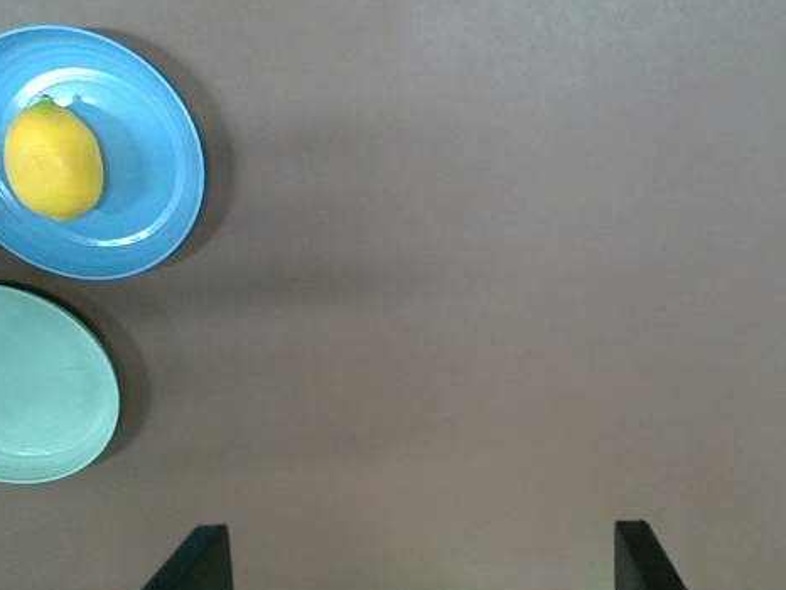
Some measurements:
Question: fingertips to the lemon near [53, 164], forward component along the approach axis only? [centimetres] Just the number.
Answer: 32.4

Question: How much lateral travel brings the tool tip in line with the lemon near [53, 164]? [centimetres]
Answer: 28.7 to the left

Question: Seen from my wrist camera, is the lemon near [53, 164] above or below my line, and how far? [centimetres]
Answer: 11.8 up

